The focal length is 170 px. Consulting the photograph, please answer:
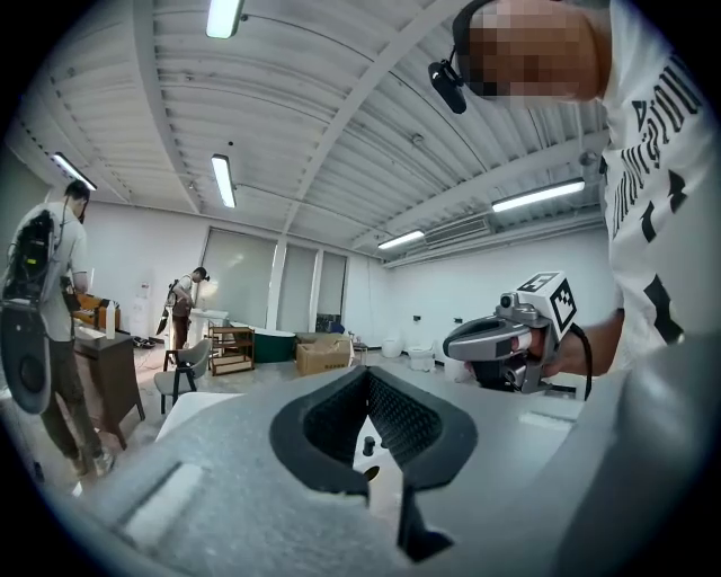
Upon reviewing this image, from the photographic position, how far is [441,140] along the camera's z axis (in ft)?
4.461

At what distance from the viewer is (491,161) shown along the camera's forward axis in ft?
4.740

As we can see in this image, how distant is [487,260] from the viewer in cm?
303.6

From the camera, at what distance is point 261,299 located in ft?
11.636

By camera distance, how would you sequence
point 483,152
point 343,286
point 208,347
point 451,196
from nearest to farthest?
point 208,347
point 483,152
point 451,196
point 343,286

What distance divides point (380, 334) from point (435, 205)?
3.860 m

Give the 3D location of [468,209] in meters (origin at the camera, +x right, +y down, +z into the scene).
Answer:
(1.788, -1.286, 2.480)

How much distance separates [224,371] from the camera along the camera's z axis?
1.986 metres

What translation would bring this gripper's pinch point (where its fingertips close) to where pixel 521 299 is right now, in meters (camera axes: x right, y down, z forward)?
(0.226, -0.032, 0.087)

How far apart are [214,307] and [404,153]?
14.294 ft

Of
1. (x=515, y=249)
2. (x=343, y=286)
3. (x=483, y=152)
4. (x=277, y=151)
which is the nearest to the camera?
(x=483, y=152)

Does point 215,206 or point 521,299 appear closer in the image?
point 521,299

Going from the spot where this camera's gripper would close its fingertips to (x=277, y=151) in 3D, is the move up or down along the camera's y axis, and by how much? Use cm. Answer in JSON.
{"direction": "up", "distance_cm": 167.3}

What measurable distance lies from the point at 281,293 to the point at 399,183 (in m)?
3.392

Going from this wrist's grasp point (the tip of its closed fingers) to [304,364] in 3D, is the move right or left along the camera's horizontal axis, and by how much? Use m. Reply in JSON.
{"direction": "left", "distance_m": 0.924}

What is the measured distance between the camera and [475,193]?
182.6cm

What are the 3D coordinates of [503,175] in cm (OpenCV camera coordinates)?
(164.5, -128.6, 144.6)

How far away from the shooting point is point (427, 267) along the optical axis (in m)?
4.283

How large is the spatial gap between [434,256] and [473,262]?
0.898 meters

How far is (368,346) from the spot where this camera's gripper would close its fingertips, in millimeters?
5001

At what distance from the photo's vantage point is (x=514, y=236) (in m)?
2.278

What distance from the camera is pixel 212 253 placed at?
3.010 meters

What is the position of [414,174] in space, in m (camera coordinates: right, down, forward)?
(0.661, -1.428, 1.920)

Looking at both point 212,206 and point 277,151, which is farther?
point 212,206

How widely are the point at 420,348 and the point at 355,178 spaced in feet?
11.327

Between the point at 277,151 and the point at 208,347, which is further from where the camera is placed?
the point at 277,151

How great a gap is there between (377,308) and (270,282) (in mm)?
3059
